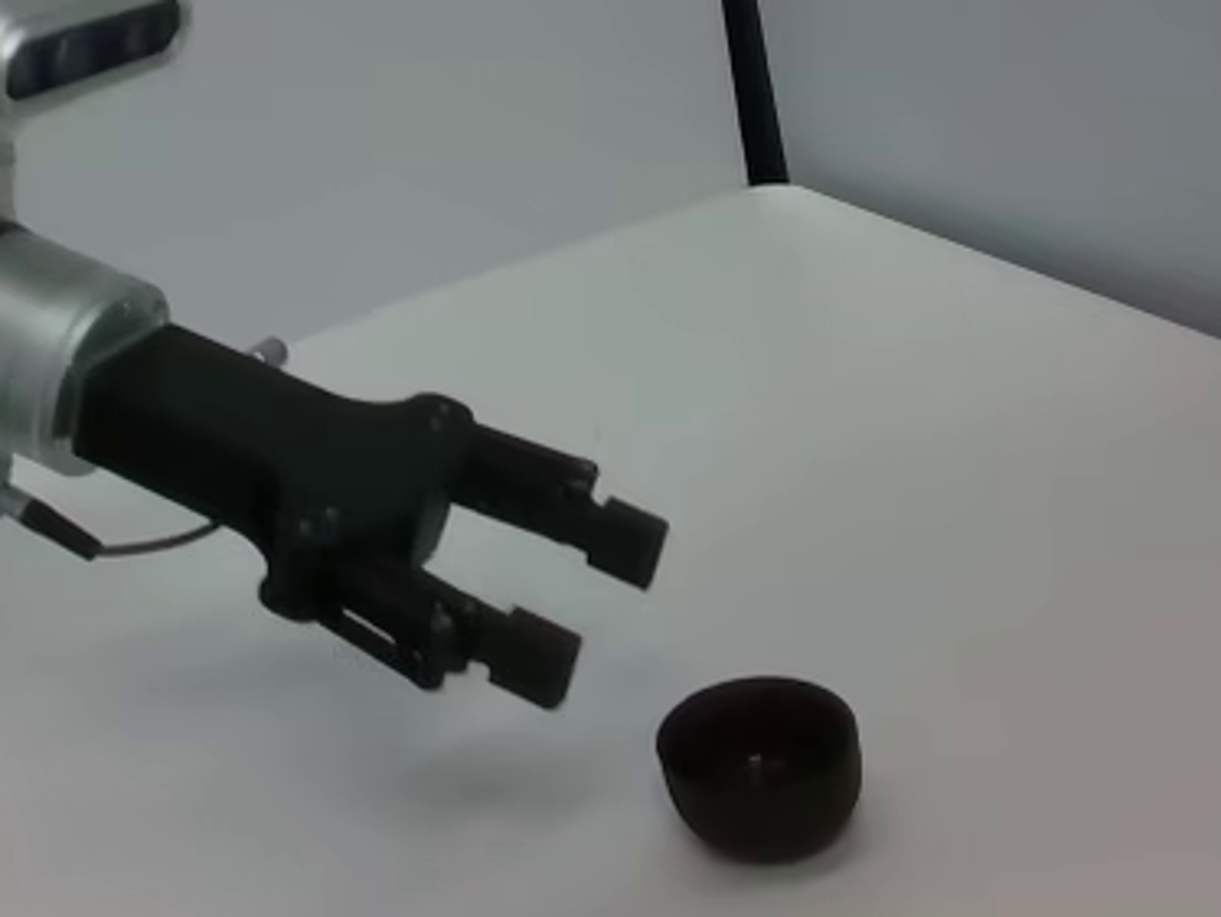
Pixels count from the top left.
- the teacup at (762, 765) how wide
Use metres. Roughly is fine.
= 0.05
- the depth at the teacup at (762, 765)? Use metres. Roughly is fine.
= 0.51
